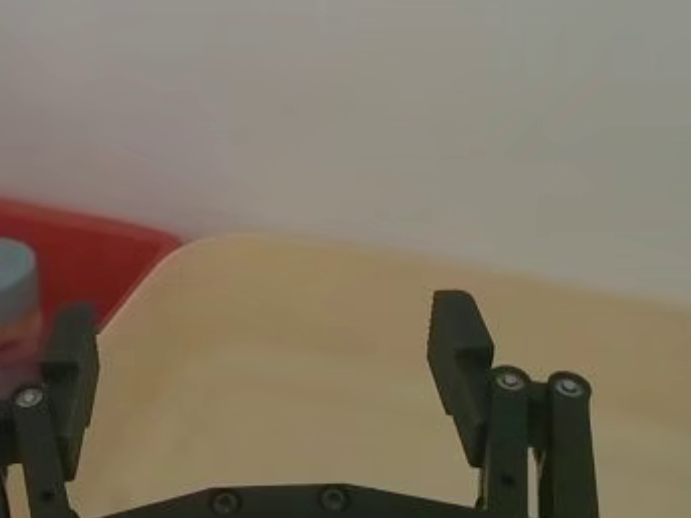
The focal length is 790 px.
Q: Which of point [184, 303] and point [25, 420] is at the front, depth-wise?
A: Point [25, 420].
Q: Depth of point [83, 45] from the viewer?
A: Around 41.7 centimeters.
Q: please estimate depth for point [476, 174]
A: Around 40.3 centimeters.
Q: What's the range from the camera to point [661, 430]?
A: Around 42.0 centimeters.
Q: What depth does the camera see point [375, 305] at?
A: Around 43.5 centimeters.
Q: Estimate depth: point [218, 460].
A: Around 39.5 centimeters.
